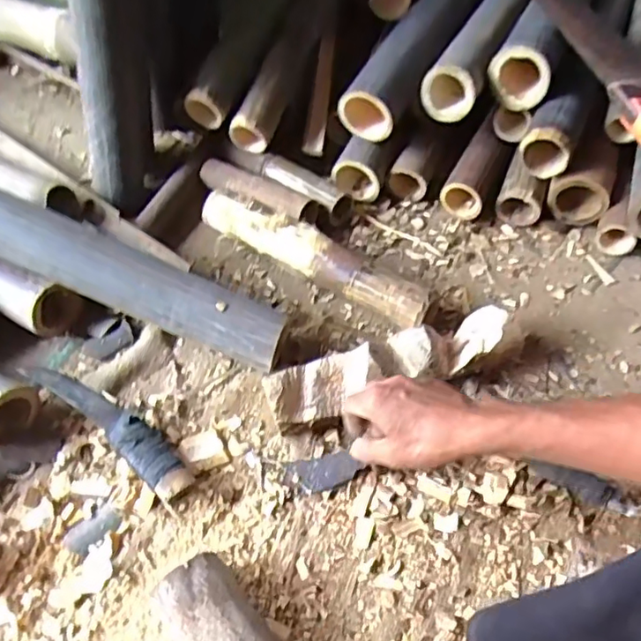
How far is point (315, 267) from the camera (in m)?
0.758
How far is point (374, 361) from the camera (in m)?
0.661
